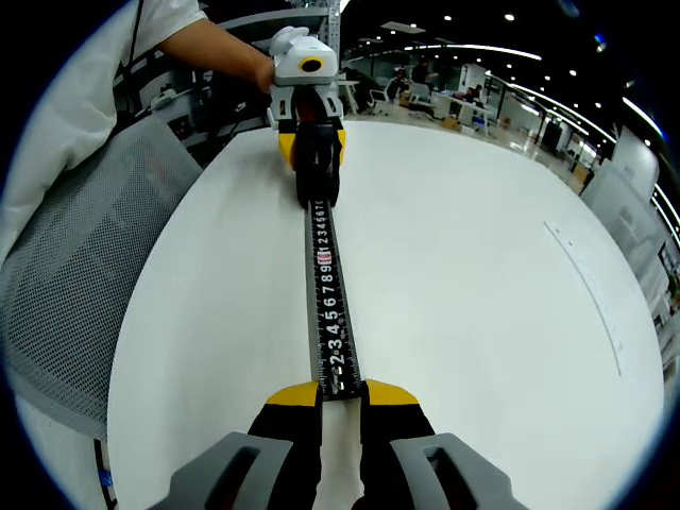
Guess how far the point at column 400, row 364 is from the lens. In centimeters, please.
About 12.8 cm
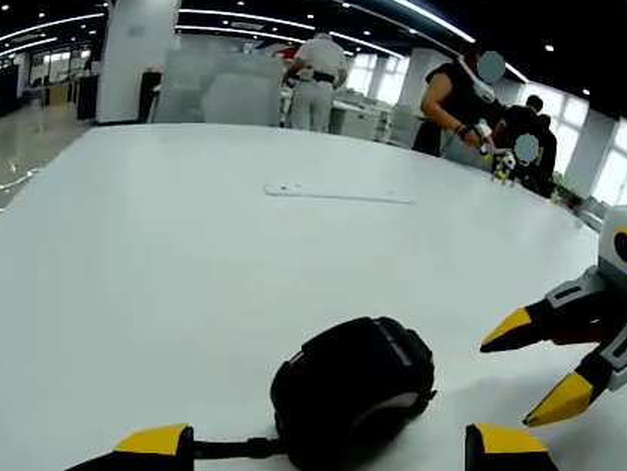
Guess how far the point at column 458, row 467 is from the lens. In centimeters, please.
About 15.2 cm
